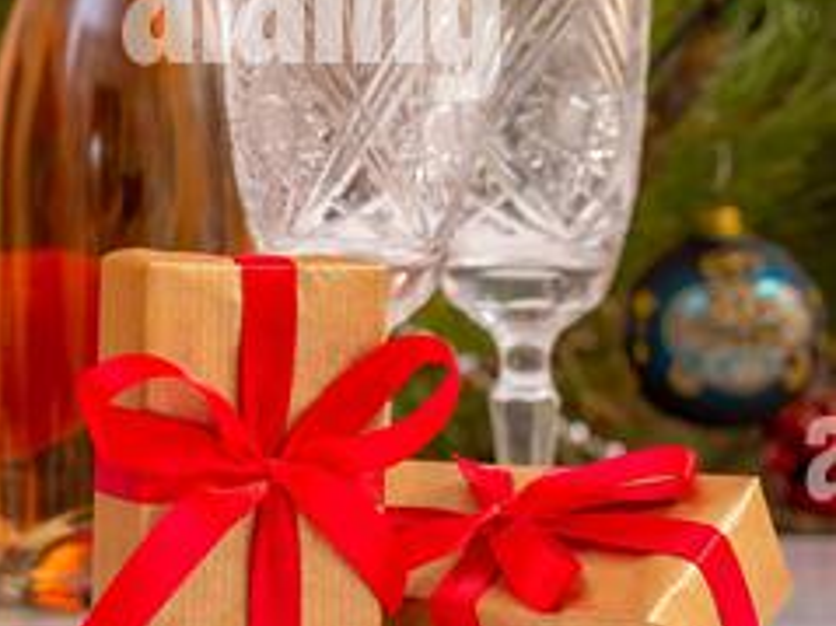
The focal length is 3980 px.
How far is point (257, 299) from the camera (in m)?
0.947
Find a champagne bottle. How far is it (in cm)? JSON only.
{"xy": [75, 57], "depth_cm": 117.9}
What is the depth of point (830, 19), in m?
1.458
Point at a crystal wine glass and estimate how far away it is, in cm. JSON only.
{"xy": [550, 162], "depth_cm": 109.8}
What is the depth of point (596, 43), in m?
1.096
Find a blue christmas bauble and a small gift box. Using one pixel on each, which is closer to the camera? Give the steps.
Blue christmas bauble: at (725, 326), depth: about 133.2 cm
Small gift box: at (246, 494), depth: about 94.2 cm
Depths: 94.2 < 133.2
Answer: small gift box
